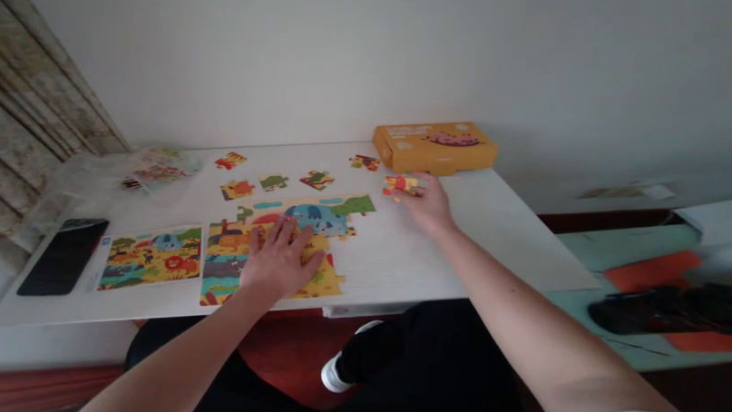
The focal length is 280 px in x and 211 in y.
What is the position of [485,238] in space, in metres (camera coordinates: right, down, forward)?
(0.203, 0.071, 0.602)

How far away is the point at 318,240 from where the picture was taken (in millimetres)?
503

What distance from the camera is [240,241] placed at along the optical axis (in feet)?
1.55

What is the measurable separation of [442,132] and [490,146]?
0.10 metres

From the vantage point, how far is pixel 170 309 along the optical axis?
0.39 m

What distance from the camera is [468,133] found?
688 millimetres

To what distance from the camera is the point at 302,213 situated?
536 millimetres

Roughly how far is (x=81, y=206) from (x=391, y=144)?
0.64 metres

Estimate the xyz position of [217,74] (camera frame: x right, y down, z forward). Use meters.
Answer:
(-0.467, -0.561, 0.756)

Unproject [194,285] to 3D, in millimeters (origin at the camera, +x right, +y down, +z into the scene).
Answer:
(-260, 165, 413)

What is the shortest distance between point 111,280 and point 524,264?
0.68 meters

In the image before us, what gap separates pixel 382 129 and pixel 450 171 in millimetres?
189

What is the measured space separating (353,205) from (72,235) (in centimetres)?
51.4

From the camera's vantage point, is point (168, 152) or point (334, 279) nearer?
point (334, 279)

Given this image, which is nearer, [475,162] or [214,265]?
[214,265]

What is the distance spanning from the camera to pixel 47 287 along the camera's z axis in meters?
0.36

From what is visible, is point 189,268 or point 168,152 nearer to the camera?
point 189,268

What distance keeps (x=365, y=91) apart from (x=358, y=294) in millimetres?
695

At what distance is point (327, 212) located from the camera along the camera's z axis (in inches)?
21.54

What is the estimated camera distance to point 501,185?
671mm

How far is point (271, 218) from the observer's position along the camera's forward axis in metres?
0.52
